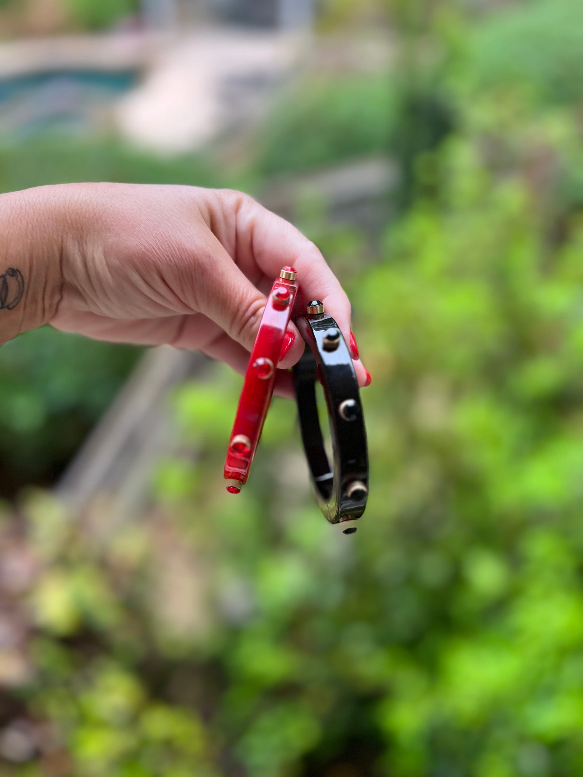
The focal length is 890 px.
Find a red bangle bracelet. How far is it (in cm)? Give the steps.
Location: (260, 381)
Endpoints: (230, 492), (289, 267)
Size in pixels = sqrt((289 - 230)^2 + (492 - 267)^2) = 233 px
Physical size ≈ 7.5 cm
Depth = focal length * physical size / size in pixels = 890 * 7.5 / 233 = 28.6 cm
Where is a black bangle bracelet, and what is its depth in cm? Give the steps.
Location: (340, 414)
Endpoints: (315, 300), (347, 533)
Size in pixels = sqrt((347 - 315)^2 + (533 - 300)^2) = 235 px
Physical size ≈ 7.6 cm
Depth = focal length * physical size / size in pixels = 890 * 7.6 / 235 = 28.8 cm
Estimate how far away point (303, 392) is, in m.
0.354
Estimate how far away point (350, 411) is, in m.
0.282
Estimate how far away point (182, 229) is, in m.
0.311
